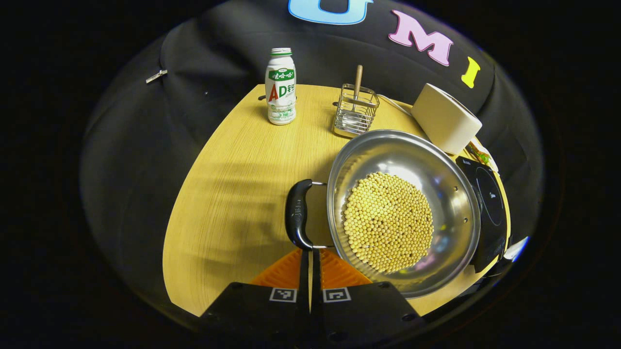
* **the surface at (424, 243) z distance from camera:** 18.8cm.
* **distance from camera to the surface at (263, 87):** 45.5cm.
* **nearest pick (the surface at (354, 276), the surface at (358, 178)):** The surface at (354, 276).
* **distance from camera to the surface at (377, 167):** 25.7cm.
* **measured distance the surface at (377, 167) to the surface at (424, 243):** 17.8cm.
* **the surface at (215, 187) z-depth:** 21.9cm.
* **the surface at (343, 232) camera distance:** 19.9cm.
